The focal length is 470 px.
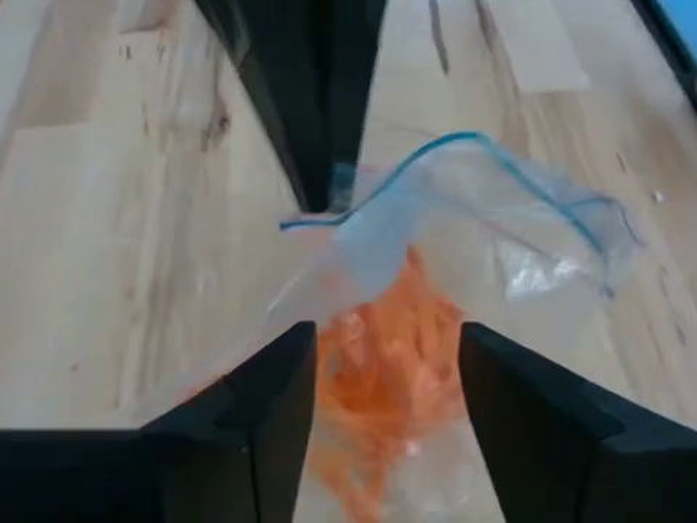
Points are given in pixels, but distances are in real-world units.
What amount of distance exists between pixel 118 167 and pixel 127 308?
0.295 ft

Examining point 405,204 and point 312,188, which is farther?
point 405,204

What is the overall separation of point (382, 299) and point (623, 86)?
209mm

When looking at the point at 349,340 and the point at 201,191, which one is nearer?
the point at 349,340

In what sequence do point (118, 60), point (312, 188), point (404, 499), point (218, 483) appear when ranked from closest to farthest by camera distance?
point (218, 483) < point (312, 188) < point (404, 499) < point (118, 60)

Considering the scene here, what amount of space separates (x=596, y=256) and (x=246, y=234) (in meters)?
0.175

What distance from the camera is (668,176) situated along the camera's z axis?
254 mm

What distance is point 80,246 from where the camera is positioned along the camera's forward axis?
0.239m

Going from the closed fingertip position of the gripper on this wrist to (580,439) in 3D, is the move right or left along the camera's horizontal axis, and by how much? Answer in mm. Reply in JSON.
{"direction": "right", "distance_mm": 21}

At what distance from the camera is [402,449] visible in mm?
190

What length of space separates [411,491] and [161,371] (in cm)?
11.8

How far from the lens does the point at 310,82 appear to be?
0.312 feet

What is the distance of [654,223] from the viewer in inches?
9.46

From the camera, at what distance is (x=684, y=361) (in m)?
0.206

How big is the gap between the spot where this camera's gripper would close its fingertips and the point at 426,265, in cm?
12.6

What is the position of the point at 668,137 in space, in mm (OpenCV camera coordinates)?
(181, -70, 267)

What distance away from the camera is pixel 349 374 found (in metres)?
0.200

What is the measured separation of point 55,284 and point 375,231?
0.161 m

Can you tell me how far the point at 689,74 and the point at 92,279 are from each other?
1.190 ft

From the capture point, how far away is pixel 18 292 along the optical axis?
22.7 centimetres

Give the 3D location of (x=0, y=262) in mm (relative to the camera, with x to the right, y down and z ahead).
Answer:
(-178, 0, 235)

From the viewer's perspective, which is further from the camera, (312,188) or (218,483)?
(312,188)

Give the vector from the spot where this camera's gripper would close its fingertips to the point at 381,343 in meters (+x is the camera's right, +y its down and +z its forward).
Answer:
(0.006, 0.015, 0.095)

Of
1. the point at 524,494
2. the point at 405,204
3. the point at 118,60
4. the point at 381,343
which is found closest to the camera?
the point at 524,494

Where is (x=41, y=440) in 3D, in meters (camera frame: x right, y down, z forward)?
(-0.023, 0.014, 0.035)

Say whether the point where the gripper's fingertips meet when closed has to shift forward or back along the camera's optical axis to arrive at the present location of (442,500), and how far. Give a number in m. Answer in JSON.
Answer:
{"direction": "forward", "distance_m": 0.072}

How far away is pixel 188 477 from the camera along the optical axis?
0.040m
